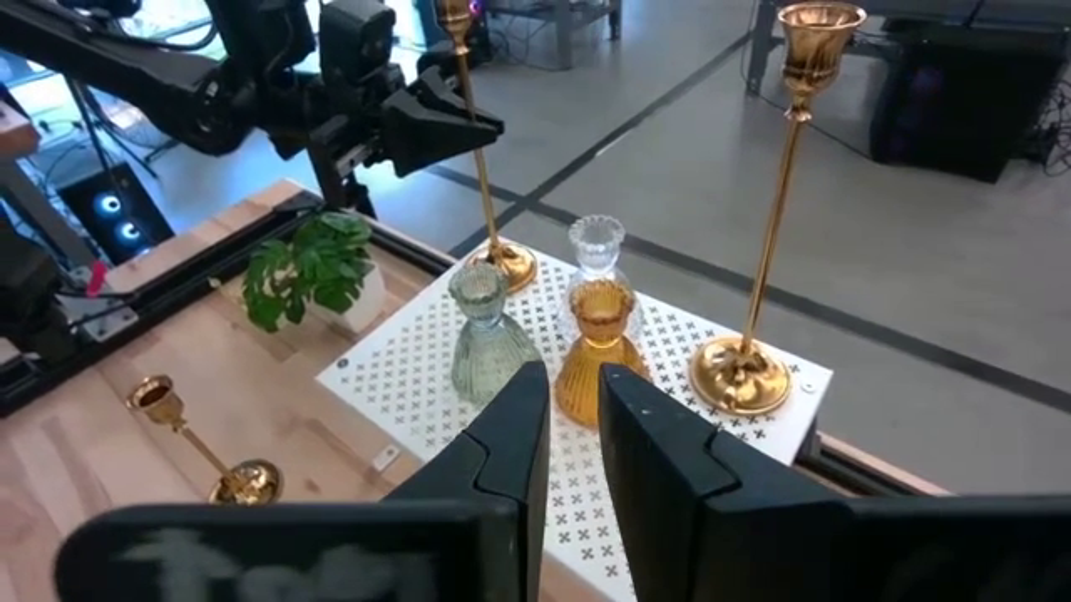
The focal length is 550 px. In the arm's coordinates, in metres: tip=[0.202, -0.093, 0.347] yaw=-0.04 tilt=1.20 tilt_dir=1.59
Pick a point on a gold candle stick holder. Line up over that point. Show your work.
Gold candle stick holder: at (742, 382)
Where the gripper would land: below the picture
Error right in the picture ≈ 0.098 m
Error up in the picture ≈ 0.165 m
Picture right, in the arm's axes = (cos(yaw), sin(yaw)) = (cos(-0.04), sin(-0.04)) = (0.999, -0.040)
Picture up, in the arm's axes = (-sin(yaw), cos(yaw)) = (0.040, 0.999)
Move = error right × picture right + error up × picture up = 0.098 × (0.999, -0.040) + 0.165 × (0.040, 0.999) = (0.105, 0.161) m
Target = tip + move = (0.202, -0.093) + (0.105, 0.161) = (0.307, 0.068) m
Distance to move = √(0.105² + 0.161²) = 0.192 m
Lined up already (within 0.02 m)? 0.192 ≥ 0.02, so no
